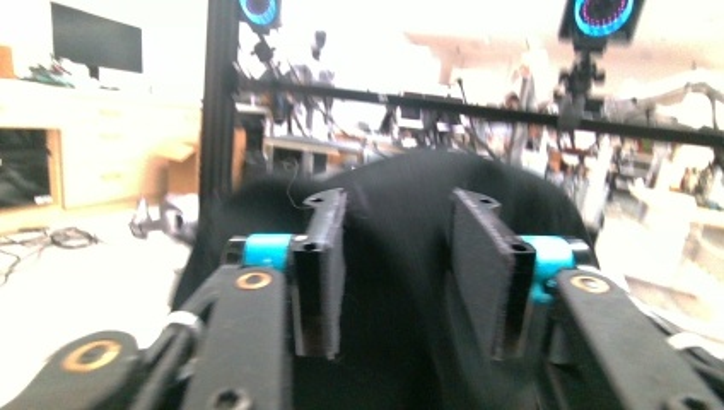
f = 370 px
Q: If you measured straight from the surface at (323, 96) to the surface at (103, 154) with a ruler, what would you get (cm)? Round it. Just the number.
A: 218
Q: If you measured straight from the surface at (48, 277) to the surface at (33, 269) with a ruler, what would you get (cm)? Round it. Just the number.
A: 14
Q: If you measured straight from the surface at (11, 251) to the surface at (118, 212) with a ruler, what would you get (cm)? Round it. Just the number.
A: 78
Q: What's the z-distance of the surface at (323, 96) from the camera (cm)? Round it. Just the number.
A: 116
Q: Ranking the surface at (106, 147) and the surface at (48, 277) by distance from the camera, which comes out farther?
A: surface at (106, 147)
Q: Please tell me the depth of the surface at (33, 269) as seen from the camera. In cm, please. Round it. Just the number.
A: 182
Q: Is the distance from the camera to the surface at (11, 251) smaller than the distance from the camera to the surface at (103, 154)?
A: yep
